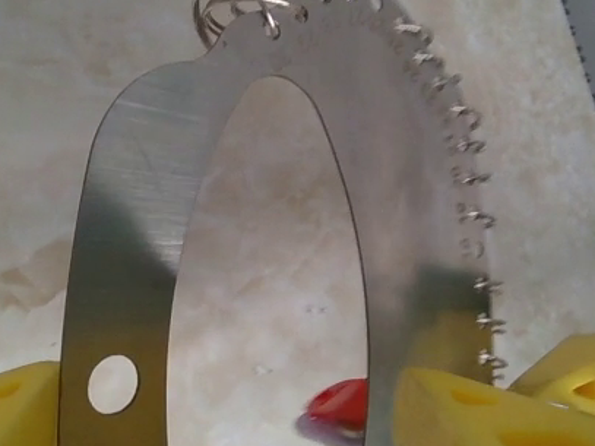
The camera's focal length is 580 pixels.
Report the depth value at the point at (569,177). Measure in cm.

57.4 cm

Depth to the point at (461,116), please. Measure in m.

0.155 m

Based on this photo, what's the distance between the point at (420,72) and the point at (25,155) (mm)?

197 mm

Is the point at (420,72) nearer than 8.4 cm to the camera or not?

no

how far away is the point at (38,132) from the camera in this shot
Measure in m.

0.266 m

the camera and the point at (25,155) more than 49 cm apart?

no

